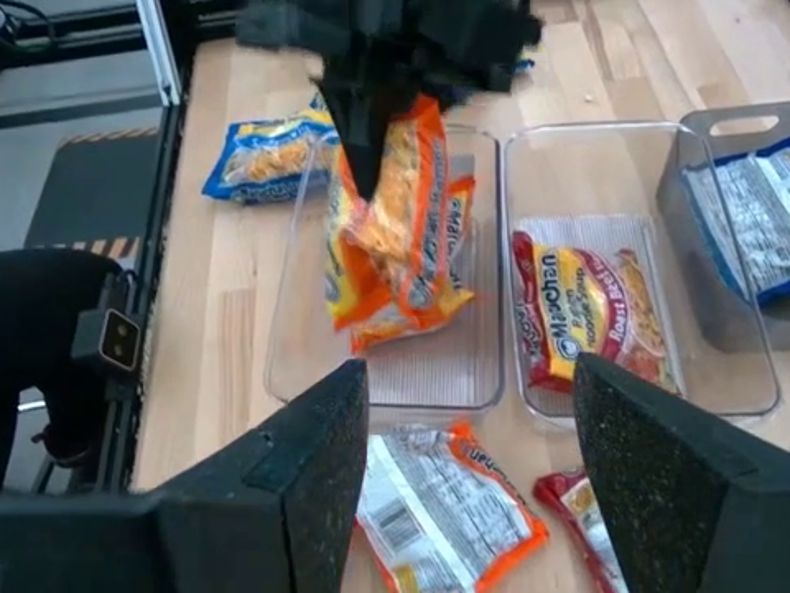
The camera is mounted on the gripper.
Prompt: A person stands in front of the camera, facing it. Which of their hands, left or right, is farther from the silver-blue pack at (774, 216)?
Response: Right

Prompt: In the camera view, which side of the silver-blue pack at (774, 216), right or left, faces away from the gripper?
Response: Right

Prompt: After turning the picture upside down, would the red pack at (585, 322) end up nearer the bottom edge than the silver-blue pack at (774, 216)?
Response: No

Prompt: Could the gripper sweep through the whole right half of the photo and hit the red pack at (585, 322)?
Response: Yes

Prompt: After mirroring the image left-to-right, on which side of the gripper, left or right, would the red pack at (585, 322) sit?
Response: Left

